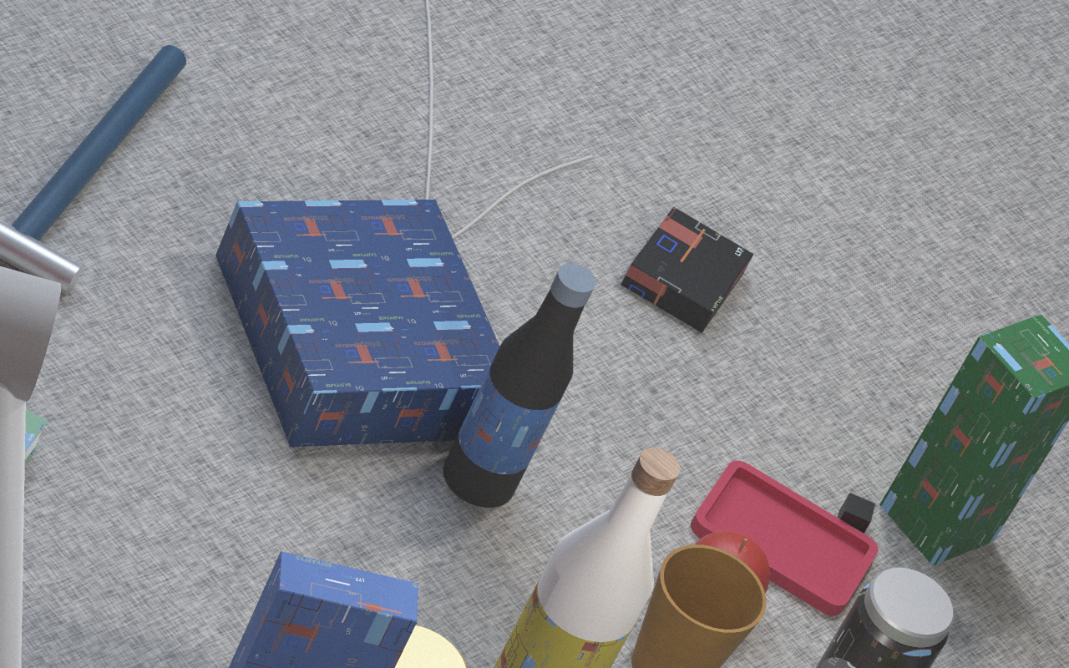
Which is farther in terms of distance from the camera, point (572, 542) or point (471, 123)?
point (471, 123)

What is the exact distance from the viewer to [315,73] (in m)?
3.510

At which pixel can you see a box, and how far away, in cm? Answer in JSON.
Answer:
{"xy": [686, 269], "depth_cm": 345.4}

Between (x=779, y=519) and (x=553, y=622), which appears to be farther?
(x=779, y=519)

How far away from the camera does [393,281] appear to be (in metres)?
3.266

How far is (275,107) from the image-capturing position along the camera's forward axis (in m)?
3.462

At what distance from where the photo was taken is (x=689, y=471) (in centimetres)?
332.4

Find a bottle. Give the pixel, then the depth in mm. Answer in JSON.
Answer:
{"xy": [519, 396], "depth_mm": 3133}

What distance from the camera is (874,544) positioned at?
3.318 metres

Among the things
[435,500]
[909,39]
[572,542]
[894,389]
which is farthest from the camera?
[909,39]

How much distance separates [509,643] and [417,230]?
17.66 inches

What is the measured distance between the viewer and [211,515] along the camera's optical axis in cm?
311.4

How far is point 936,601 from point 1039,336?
26.6 cm

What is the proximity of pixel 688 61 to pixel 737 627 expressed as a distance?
73.0cm

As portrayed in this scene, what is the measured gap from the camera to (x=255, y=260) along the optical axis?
324.2 cm

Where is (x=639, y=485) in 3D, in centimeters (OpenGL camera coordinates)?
(7.3, -10.6, -287.0)

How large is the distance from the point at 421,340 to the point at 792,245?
46.5 centimetres

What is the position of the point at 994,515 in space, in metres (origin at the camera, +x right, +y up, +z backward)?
(0.373, -0.147, -3.343)

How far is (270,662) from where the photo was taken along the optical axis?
9.444ft
